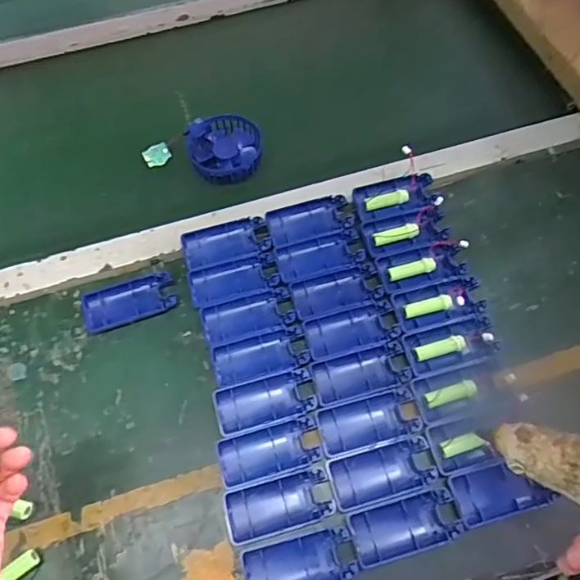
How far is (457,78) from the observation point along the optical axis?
77.6 cm

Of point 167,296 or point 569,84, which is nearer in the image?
point 167,296

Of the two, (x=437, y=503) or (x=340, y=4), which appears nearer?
(x=437, y=503)

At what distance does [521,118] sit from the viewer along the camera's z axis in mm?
682

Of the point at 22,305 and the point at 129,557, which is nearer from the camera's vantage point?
the point at 129,557

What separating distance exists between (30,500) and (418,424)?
362 millimetres

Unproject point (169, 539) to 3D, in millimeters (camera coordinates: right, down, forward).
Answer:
(-107, 220, 453)

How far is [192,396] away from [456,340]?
26.8 centimetres

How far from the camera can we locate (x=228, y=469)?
1.554ft

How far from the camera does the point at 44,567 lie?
0.45 meters

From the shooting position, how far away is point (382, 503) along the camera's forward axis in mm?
454

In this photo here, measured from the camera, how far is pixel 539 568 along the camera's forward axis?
433 millimetres

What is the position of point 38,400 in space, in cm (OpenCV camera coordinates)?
(-24.8, 10.9, 50.6)

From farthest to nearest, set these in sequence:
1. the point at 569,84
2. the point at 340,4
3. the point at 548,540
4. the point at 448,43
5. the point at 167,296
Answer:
1. the point at 340,4
2. the point at 448,43
3. the point at 569,84
4. the point at 167,296
5. the point at 548,540

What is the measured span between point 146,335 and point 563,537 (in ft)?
1.39

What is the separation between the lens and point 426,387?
1.616ft

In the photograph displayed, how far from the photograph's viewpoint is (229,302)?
0.54 meters

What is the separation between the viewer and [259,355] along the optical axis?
522 millimetres

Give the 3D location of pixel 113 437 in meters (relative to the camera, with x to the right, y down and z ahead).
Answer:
(-0.169, 0.141, 0.490)

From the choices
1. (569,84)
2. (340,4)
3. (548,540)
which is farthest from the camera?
(340,4)

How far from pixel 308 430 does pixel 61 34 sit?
0.67 m

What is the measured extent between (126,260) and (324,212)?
0.23 m

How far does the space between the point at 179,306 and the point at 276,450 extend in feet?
0.59
